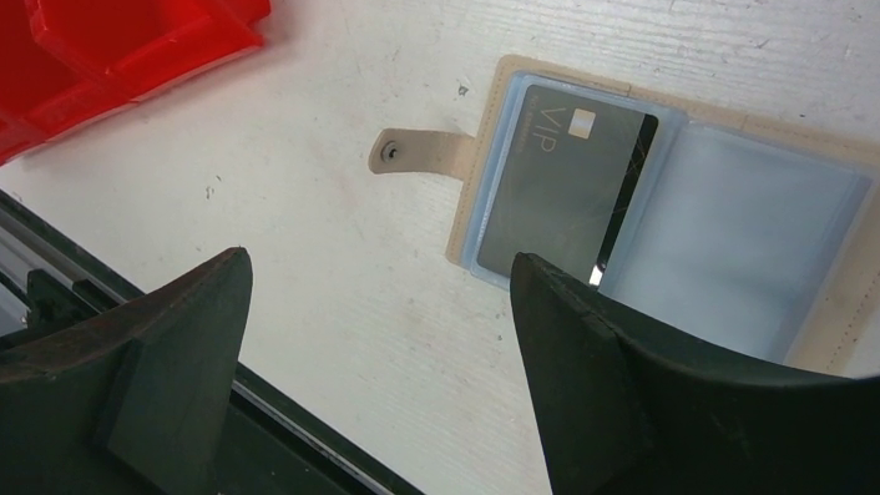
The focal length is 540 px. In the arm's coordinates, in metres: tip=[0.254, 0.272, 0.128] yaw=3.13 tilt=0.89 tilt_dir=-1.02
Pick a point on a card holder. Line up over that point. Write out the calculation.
Card holder: pixel (762, 221)
Spot straight below the gripper: (517, 204)
Gap right in the image ≈ 0.091 m
Gap up in the image ≈ 0.001 m
Image right, in the arm's axes = (cos(yaw), sin(yaw)) = (cos(3.13), sin(3.13)) = (-1.000, 0.012)
Image up, in the arm's axes = (-sin(yaw), cos(yaw)) = (-0.012, -1.000)
Move = gap right · image right + gap up · image up = 0.091 · (-1.000, 0.012) + 0.001 · (-0.012, -1.000) = (-0.091, 0.000) m
Goal = tip + move = (0.254, 0.272) + (-0.091, 0.000) = (0.163, 0.272) m
Distance to move = √((-0.091)² + 0.000²) = 0.091 m
Lined up before the move (within 0.02 m)? 0.091 ≥ 0.02, so no
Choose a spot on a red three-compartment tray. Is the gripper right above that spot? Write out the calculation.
Red three-compartment tray: pixel (65, 1)
Spot straight below the gripper: (517, 204)
Gap right in the image ≈ -0.260 m
Gap up in the image ≈ 0.105 m
Image right, in the arm's axes = (cos(yaw), sin(yaw)) = (cos(3.13), sin(3.13)) = (-1.000, 0.012)
Image up, in the arm's axes = (-sin(yaw), cos(yaw)) = (-0.012, -1.000)
Move = gap right · image right + gap up · image up = -0.260 · (-1.000, 0.012) + 0.105 · (-0.012, -1.000) = (0.259, -0.108) m
Goal = tip + move = (0.254, 0.272) + (0.259, -0.108) = (0.513, 0.164) m
Distance to move = √(0.259² + (-0.108)²) = 0.281 m
Lined up (within 0.02 m)? 0.281 ≥ 0.02, so no
